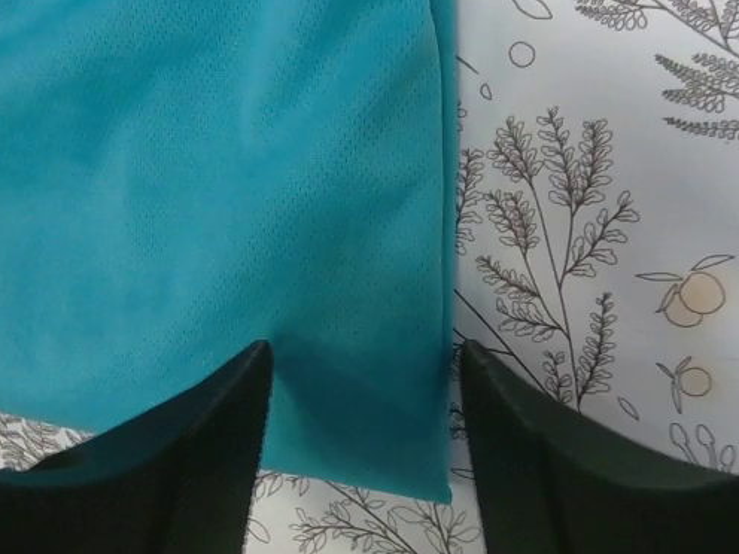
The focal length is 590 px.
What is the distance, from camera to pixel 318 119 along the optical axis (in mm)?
144

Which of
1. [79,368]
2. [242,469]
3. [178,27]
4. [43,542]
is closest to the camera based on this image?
[43,542]

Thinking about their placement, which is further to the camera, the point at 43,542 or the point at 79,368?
the point at 79,368

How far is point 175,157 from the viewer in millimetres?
163

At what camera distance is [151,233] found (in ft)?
0.555

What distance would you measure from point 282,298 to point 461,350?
0.049 m

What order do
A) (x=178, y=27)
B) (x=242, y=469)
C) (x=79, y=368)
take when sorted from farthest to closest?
(x=79, y=368) → (x=178, y=27) → (x=242, y=469)

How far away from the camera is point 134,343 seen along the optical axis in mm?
174

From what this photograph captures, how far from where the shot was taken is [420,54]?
5.38 inches

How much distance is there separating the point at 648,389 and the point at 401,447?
2.47 inches

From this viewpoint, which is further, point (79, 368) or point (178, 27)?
point (79, 368)

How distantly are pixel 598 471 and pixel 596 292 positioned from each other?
78 mm

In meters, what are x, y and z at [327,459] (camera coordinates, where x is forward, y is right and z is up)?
(0.164, -0.012, -0.051)

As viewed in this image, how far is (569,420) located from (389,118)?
0.270ft

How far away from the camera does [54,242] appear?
0.595ft

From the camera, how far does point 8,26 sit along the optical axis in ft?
0.567

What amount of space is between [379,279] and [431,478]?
0.055 m

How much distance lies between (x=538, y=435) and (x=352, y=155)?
0.083 m

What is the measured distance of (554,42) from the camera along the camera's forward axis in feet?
0.447

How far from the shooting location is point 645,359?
13.6 centimetres

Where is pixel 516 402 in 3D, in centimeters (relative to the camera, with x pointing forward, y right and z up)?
(10.0, 2.5, -2.2)

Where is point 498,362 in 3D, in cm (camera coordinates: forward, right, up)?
(12.5, 2.8, -1.8)

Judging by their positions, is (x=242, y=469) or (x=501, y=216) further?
(x=501, y=216)
